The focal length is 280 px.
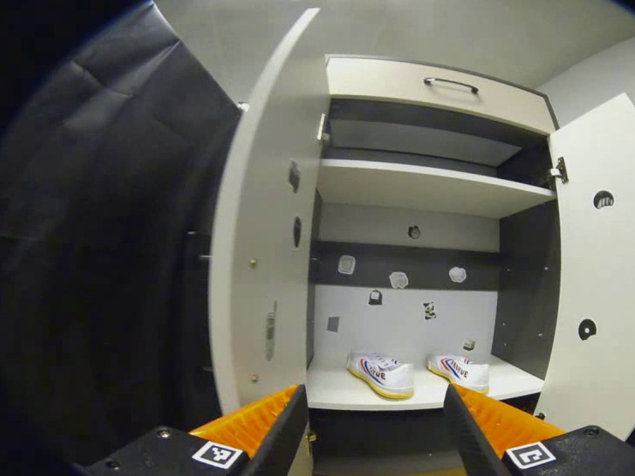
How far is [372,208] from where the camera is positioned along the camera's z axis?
68.1 centimetres

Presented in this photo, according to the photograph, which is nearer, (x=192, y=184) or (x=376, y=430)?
(x=376, y=430)

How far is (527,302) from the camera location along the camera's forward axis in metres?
0.45

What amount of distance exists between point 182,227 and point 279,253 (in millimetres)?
662

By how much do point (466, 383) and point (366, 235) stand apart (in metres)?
0.45

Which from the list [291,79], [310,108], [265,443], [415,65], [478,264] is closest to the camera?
[265,443]

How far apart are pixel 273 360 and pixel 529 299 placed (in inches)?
21.23

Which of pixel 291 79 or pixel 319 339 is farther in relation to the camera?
pixel 319 339

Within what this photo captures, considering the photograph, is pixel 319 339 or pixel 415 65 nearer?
pixel 415 65

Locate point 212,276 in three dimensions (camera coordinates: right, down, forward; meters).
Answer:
(-0.067, 0.025, 0.161)

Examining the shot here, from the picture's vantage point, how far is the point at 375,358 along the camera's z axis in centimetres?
51.7

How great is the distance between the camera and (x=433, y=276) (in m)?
0.65

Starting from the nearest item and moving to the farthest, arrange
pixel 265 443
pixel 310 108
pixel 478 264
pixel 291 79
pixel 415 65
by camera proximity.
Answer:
1. pixel 265 443
2. pixel 291 79
3. pixel 310 108
4. pixel 415 65
5. pixel 478 264

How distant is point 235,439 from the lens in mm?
79

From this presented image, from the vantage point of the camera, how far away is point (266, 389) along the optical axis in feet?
0.67

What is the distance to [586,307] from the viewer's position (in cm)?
26.0

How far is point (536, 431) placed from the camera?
0.176ft

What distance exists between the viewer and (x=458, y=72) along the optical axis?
0.44m

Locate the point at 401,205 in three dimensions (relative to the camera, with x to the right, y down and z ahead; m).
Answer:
(0.201, -0.094, 0.639)

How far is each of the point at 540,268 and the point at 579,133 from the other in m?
0.33

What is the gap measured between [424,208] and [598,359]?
1.790 ft

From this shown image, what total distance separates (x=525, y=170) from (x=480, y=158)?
0.17 meters

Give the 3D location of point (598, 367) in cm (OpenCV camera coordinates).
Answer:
(40.7, 21.3, 19.3)
